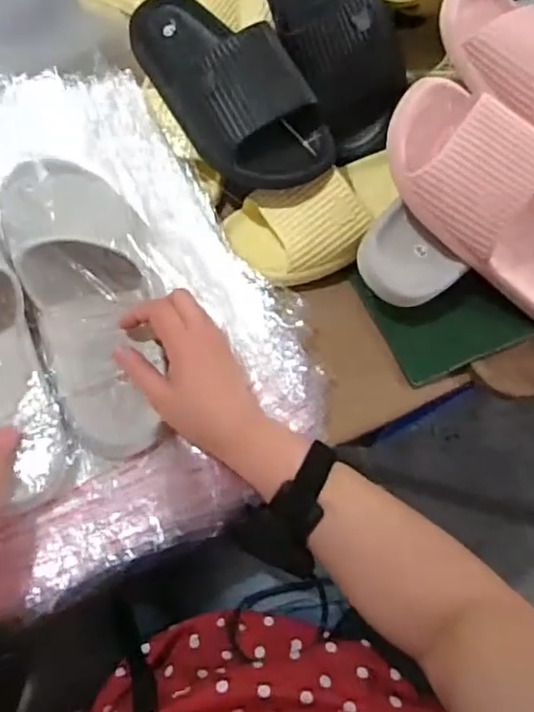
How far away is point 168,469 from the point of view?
1.591 ft

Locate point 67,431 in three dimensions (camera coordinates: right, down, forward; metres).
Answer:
(-0.152, 0.057, 0.464)

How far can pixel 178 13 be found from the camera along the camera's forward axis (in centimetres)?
63.2

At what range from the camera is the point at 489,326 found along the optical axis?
590 mm

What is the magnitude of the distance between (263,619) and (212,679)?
0.301 feet

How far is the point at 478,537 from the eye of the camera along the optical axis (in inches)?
48.99

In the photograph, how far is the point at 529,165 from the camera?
0.491 meters

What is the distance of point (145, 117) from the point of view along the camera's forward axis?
1.863ft

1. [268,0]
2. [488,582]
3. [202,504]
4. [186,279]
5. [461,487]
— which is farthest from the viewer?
[461,487]

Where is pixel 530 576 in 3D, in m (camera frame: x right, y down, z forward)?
(0.515, 0.431, 1.236)

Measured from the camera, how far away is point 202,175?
615 mm

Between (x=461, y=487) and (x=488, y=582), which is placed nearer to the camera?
(x=488, y=582)

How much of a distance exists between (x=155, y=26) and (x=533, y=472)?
1115 mm

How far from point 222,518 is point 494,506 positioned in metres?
0.956

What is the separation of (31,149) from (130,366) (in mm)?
243

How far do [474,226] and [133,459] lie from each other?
1.108 feet

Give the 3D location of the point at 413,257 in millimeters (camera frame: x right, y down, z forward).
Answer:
(133, -90, 558)

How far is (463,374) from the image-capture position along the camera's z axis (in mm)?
564

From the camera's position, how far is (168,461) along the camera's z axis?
488 mm

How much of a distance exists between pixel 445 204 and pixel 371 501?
0.250 m

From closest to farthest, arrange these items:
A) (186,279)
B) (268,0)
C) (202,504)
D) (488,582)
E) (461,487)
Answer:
(488,582)
(202,504)
(186,279)
(268,0)
(461,487)

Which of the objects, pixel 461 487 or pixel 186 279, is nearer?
pixel 186 279
